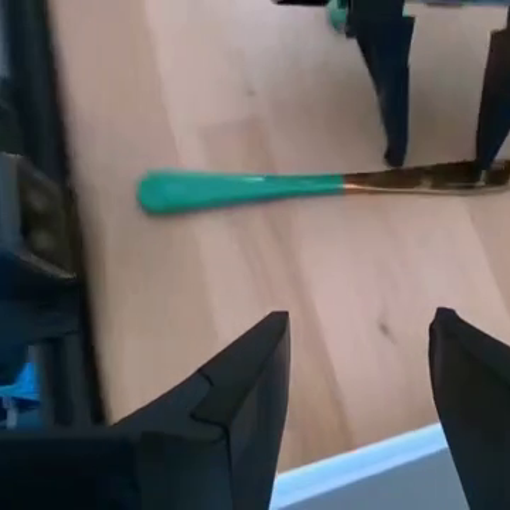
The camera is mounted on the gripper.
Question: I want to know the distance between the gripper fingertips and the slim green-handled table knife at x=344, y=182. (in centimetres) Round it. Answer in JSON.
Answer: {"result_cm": 14}

